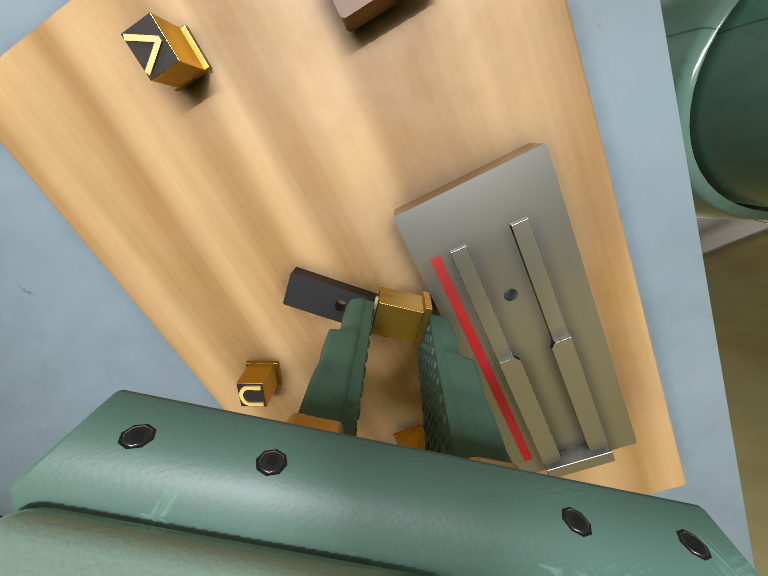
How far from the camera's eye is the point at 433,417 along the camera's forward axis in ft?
0.344

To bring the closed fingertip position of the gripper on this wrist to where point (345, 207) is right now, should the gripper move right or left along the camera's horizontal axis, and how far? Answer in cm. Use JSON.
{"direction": "left", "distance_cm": 2.5}

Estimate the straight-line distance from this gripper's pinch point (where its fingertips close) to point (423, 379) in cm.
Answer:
3.0

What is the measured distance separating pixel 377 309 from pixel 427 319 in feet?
0.069

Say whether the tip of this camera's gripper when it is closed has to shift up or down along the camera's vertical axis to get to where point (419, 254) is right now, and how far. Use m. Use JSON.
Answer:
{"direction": "up", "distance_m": 0.033}

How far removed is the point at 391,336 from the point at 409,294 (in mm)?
21

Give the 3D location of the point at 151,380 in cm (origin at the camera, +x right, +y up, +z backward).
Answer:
(-16.0, -6.4, -23.9)

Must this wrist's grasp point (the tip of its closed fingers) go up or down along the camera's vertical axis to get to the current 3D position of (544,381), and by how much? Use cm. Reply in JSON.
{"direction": "down", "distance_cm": 3.4}

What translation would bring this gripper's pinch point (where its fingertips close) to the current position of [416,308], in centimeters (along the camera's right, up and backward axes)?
(0.8, 0.9, 0.8)

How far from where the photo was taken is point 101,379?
24.1 cm

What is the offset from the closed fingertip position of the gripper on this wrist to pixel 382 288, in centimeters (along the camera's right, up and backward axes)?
(-0.6, 1.7, -0.3)

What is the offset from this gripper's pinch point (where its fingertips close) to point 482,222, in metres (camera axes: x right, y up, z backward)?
(0.039, 0.046, -0.005)

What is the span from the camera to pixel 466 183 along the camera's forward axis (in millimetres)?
150

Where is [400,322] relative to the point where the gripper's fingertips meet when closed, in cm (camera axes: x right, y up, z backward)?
(0.1, 0.3, 0.8)

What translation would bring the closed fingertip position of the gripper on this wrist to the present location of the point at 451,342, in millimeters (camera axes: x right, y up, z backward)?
(20, -3, 23)

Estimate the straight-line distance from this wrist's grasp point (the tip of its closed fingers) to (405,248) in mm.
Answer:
50

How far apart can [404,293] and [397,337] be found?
2.1cm

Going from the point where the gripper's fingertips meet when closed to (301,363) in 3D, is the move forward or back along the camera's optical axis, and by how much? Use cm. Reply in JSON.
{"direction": "forward", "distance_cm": 6.2}

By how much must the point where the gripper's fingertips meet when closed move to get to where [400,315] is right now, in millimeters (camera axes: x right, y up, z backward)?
(1, 6, 9)

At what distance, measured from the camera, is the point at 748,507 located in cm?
44.7
